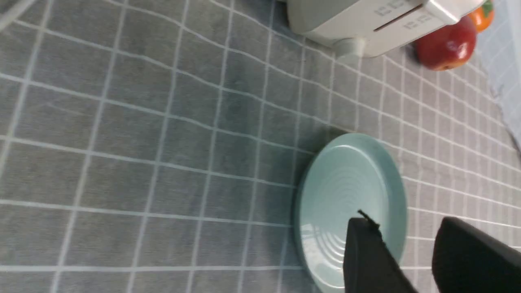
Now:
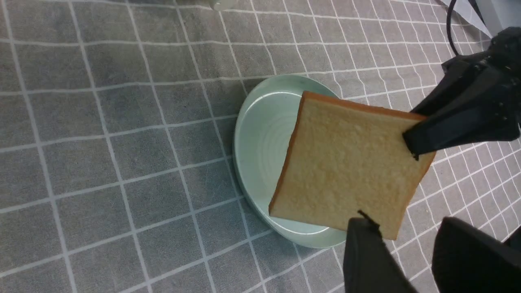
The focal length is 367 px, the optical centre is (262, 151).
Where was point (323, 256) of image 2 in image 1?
out of view
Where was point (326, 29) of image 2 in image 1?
[408, 109]
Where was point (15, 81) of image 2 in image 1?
[171, 58]
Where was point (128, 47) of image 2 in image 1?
[258, 64]
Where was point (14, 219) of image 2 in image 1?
[125, 168]
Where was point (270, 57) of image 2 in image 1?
[357, 115]
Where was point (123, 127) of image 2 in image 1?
[228, 127]
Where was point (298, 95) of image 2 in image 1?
[368, 158]
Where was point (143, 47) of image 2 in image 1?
[268, 68]
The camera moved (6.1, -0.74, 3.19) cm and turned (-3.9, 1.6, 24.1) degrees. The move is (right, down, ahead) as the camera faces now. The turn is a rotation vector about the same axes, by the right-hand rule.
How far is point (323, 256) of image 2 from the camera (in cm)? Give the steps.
Same point in image 1: out of view, so can't triangulate
Estimated depth: about 38.8 cm
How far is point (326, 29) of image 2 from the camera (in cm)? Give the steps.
Same point in image 1: (408, 109)
Lens distortion: small
Corrected for the turn = (408, 109) rotated by (3.9, -1.6, -24.1) degrees = (364, 30)
Parallax in x = 364 - 326 = 38 px
Pixels from centre = 364 - 262 = 102 px
Depth = (focal length * move right - pixels from centre * move ahead) / parallax = (367 * 6.1 - 102 * 3.19) / 38 = (2238.7 - 325.38) / 38 = 1913.32 / 38 = 50.4 cm
